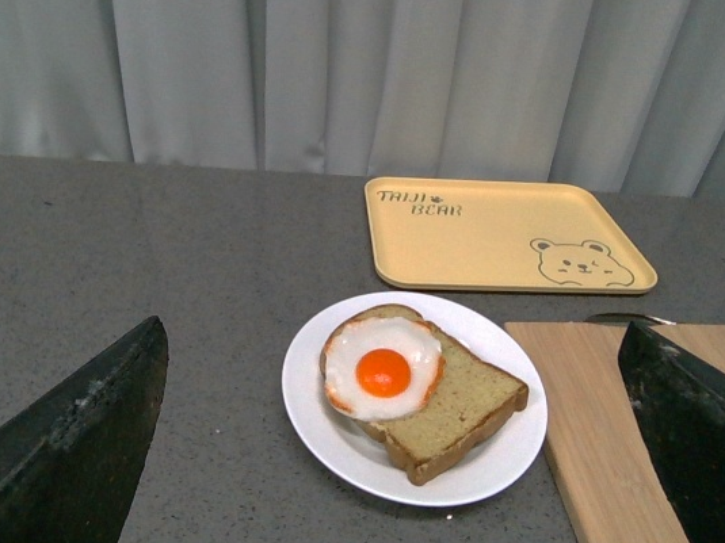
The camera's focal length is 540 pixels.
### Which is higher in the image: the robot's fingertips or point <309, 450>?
the robot's fingertips

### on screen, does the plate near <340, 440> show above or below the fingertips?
below

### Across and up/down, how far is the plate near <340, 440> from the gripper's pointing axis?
0.9 cm to the left; 24.1 cm down

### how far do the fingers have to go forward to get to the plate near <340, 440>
roughly 17.4 cm

